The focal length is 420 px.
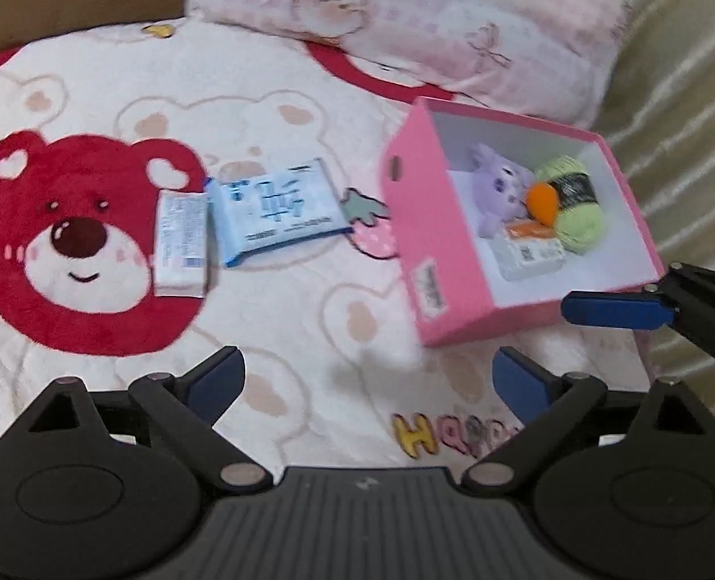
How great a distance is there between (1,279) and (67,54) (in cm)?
26.6

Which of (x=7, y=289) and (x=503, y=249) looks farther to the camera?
(x=503, y=249)

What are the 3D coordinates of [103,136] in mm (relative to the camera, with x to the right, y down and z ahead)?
(-245, -141, 333)

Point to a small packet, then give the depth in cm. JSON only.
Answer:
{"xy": [530, 255], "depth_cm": 42.6}

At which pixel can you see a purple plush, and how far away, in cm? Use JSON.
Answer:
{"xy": [496, 193], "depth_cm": 44.1}

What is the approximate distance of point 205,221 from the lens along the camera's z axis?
0.335 m

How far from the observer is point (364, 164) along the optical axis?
0.436 metres

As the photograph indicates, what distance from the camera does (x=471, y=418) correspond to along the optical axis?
0.367 metres

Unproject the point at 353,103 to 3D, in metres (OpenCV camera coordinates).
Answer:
(-0.005, -0.216, 0.459)

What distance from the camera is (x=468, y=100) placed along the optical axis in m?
0.543

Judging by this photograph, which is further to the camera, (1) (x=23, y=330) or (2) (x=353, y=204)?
(2) (x=353, y=204)

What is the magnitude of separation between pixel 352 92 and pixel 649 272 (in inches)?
16.35

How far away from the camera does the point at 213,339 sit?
31.9cm

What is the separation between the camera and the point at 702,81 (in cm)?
56.0

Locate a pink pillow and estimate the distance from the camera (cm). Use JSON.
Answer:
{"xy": [416, 0], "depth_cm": 42.9}

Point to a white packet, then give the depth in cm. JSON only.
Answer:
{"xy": [184, 244], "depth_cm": 32.0}

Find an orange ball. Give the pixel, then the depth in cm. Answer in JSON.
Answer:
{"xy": [541, 201], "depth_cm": 44.1}

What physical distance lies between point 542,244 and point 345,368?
0.855ft

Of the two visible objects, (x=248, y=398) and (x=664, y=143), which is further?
(x=664, y=143)

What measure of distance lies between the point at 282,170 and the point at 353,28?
235 mm

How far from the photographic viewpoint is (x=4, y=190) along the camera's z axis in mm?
280

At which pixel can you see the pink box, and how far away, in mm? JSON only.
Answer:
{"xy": [439, 244], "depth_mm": 339}

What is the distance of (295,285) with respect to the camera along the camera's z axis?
36.3cm
